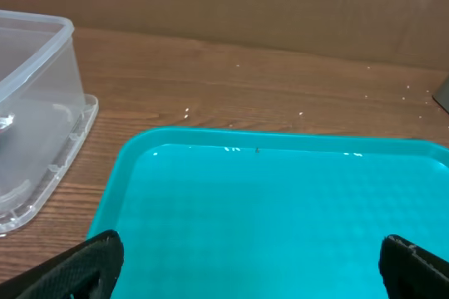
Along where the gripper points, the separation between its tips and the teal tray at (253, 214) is 131 mm.
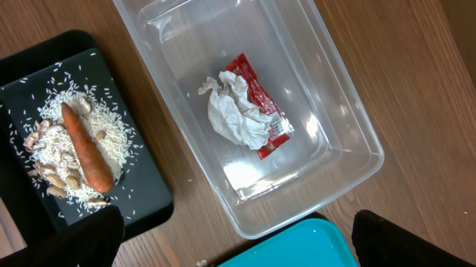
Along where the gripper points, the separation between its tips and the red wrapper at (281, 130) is 208 mm.
